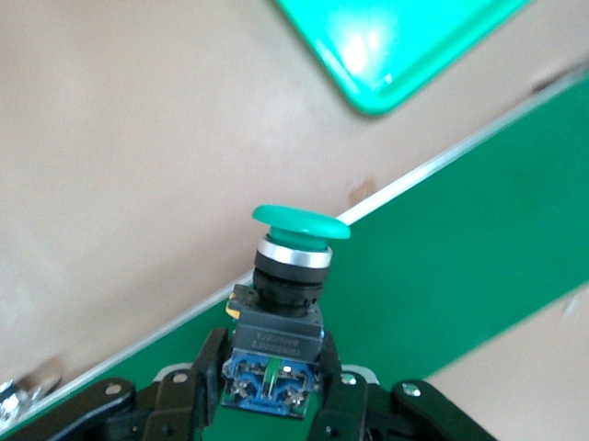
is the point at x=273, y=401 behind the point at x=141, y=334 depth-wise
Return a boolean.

false

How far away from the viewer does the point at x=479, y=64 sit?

32.5 cm

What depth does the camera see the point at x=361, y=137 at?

33.1 cm

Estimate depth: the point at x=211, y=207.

33.6 cm

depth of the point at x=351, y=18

31.5 cm

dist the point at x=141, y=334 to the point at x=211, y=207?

14.6 cm

